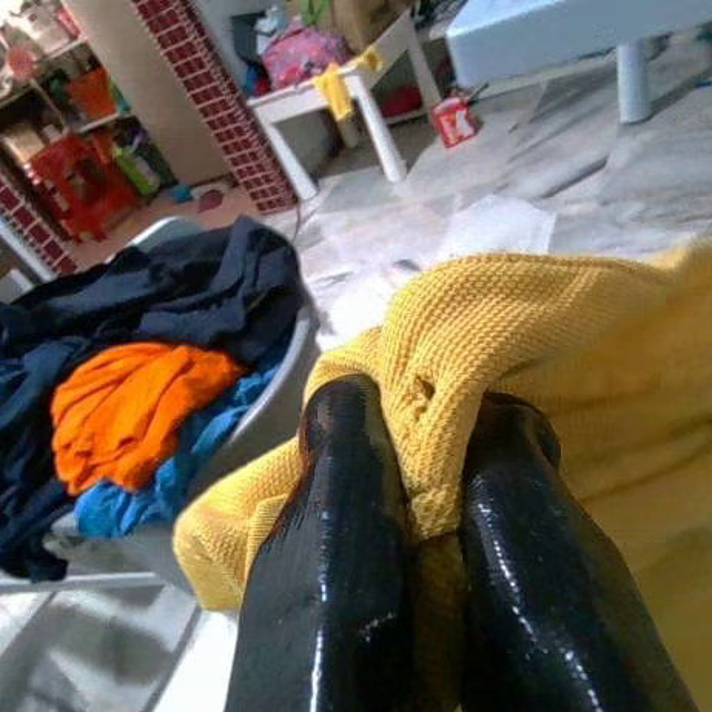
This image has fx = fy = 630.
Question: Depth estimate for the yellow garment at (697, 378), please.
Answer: 109 mm

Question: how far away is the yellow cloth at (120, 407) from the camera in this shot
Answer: 562 mm

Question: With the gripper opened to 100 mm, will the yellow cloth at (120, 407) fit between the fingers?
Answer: No

